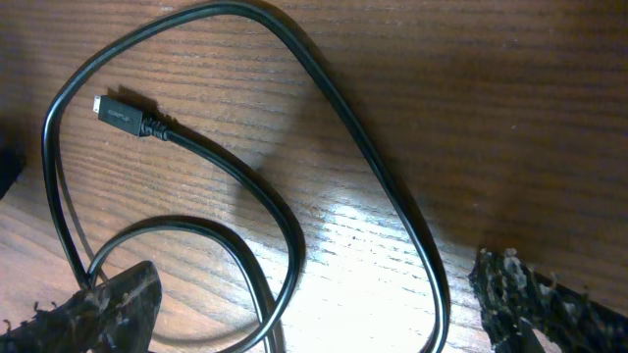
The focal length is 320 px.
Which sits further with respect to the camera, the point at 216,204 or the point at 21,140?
the point at 21,140

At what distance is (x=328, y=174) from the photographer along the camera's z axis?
0.104 metres

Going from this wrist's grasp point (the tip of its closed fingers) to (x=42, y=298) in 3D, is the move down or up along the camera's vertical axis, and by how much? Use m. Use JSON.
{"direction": "down", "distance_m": 0.035}

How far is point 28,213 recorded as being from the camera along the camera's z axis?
0.165 meters

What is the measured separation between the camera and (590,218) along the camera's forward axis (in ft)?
0.271

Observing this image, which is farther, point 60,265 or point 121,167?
point 60,265

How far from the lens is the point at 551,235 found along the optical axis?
0.284 feet

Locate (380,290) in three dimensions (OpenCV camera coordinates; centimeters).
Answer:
(2.3, 3.9, 10.7)

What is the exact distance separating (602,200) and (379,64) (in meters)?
0.068

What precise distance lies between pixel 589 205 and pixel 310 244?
80 mm

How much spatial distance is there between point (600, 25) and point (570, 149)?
0.029 m

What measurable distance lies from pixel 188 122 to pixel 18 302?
0.174 meters

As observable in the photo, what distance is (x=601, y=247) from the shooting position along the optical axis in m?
0.083

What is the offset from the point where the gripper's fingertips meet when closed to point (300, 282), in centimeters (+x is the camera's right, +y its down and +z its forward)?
(-0.4, 0.5, 2.2)

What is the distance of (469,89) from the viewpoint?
86 millimetres

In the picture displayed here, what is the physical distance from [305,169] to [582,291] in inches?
3.39

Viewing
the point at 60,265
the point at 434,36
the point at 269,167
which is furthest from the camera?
the point at 60,265

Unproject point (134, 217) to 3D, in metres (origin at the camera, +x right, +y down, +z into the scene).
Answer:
(-0.077, 0.019, 0.139)

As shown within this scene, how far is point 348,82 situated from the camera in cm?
9.6

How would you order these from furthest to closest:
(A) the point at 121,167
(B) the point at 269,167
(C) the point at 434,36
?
(A) the point at 121,167 → (B) the point at 269,167 → (C) the point at 434,36

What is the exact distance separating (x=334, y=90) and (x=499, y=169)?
0.052 metres

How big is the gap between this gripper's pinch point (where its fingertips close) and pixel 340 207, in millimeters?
28

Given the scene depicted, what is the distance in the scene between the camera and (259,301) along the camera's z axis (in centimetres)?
12.4

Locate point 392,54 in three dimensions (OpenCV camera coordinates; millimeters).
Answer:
(23, -34, 90)

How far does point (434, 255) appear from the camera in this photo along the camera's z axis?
0.099 metres

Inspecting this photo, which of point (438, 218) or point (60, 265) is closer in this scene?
point (438, 218)

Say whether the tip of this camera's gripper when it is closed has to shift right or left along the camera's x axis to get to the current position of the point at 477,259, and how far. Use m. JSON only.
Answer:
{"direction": "right", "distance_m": 0.050}
